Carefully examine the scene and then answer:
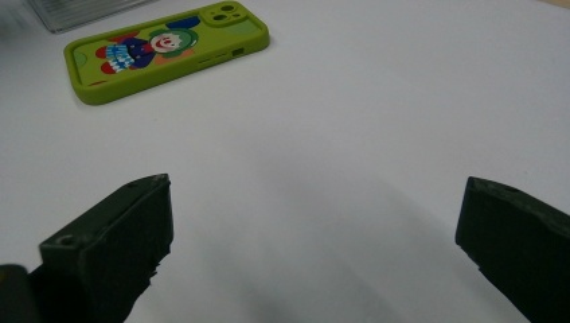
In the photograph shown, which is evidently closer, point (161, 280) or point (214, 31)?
point (161, 280)

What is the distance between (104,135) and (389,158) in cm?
17.8

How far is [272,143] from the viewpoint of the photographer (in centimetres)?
17.9

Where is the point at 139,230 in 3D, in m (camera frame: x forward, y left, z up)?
(0.070, 0.035, -0.017)

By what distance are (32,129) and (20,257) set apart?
0.318ft

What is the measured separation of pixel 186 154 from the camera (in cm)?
17.5

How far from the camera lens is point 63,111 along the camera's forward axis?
201 mm

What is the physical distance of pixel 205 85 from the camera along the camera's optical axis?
21.6 centimetres

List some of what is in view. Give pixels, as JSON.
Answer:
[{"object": "clear ribbed tray", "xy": [81, 11]}]

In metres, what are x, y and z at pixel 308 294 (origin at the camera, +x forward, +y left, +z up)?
(0.125, -0.010, -0.057)

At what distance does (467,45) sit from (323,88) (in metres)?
0.137

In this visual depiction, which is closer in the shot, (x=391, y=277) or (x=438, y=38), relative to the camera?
(x=391, y=277)

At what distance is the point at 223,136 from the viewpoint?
0.603 feet

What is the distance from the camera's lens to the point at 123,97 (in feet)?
0.684

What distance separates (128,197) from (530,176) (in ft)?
0.638

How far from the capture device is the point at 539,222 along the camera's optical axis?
0.064 m

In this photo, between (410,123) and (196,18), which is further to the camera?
(196,18)

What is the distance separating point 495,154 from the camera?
170mm
